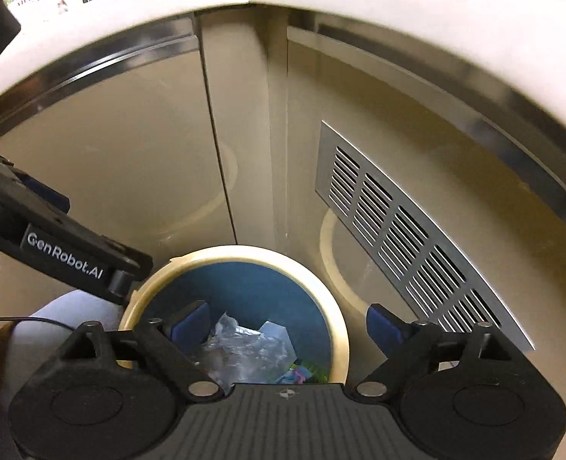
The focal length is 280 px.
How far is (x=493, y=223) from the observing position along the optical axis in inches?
4.93

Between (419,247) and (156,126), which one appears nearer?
(419,247)

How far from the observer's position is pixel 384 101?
16.7 cm

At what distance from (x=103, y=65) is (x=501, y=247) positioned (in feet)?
1.17

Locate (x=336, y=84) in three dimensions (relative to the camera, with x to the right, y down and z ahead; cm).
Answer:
(4.2, -11.6, 20.5)

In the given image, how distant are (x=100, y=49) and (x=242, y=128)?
8.09 inches

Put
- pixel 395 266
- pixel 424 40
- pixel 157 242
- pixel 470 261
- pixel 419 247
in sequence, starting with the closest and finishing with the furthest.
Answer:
1. pixel 424 40
2. pixel 470 261
3. pixel 419 247
4. pixel 395 266
5. pixel 157 242

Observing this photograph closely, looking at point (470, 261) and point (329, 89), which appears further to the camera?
point (329, 89)

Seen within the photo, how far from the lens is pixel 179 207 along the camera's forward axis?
40.8cm

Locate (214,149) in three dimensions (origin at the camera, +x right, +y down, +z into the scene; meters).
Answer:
(-0.090, -0.107, 0.360)

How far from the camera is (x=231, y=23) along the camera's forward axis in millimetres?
234

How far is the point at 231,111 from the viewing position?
0.32 metres

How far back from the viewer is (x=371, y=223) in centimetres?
24.5

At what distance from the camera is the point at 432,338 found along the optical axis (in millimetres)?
77

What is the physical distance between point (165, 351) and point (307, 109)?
0.25 m

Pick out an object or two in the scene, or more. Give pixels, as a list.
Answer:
- bin (335, 323)

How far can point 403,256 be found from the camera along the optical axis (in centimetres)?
21.7

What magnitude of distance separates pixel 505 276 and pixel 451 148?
0.08 meters
